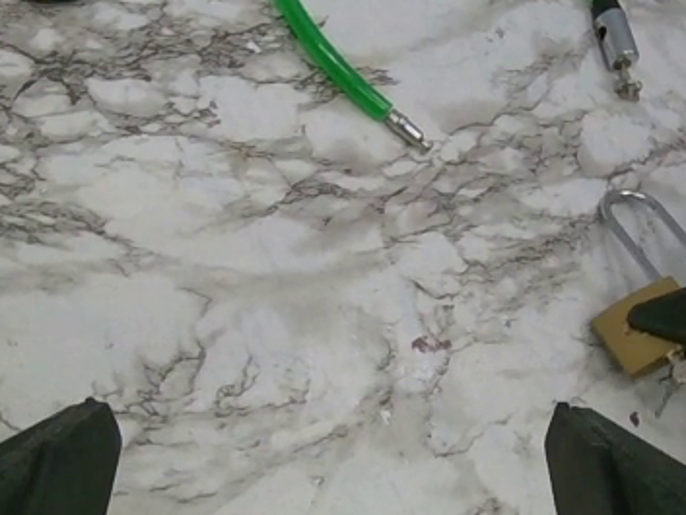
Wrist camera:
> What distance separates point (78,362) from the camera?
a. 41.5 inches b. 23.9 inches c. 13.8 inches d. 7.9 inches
c. 13.8 inches
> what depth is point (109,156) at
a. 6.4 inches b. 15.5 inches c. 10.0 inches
b. 15.5 inches
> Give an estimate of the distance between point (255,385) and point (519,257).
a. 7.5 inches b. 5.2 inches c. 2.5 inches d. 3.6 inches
a. 7.5 inches
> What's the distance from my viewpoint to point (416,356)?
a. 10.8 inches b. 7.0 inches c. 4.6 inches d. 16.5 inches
d. 16.5 inches
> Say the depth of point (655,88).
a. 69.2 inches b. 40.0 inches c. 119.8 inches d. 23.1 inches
d. 23.1 inches
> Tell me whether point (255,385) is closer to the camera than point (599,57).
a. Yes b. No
a. Yes
